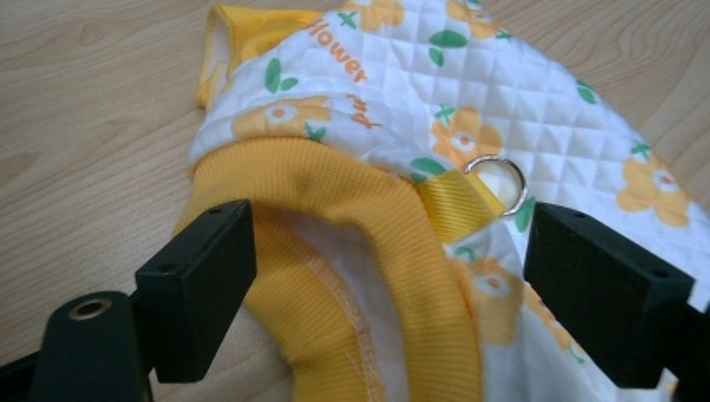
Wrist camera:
Query: How far is the garment seen at column 469, row 92 from where the picture was taken? Roughly is fine.
Result: 0.14 m, roughly.
Query: How far is the surface at column 680, row 309 from where the picture was taken? Roughly is fine.
Result: 0.06 m, roughly.
Query: How far is the surface at column 335, row 379 from where the picture was taken? Roughly is fine.
Result: 0.11 m, roughly.
